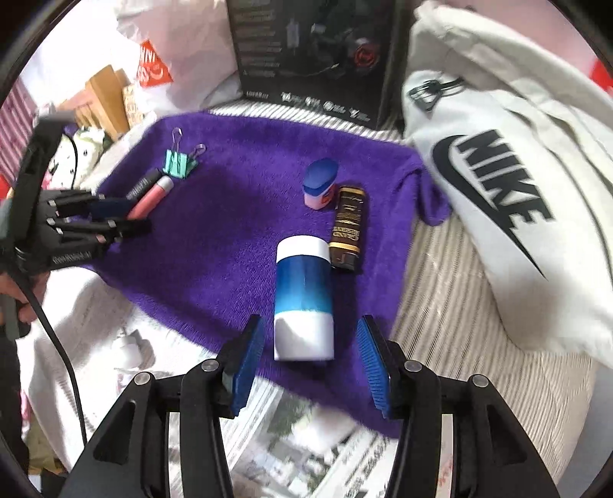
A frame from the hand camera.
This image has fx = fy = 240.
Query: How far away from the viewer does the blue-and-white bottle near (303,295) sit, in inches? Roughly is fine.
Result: Roughly 5 inches.
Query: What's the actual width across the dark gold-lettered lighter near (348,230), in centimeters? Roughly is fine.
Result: My estimate is 2 centimeters.
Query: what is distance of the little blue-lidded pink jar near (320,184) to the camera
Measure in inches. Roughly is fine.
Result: Its depth is about 7 inches.
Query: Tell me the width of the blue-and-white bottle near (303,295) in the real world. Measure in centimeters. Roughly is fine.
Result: Probably around 3 centimeters.
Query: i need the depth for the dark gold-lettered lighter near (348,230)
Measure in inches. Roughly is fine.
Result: I'd say 7 inches.
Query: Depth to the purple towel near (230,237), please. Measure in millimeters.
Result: I'd estimate 189 millimeters.
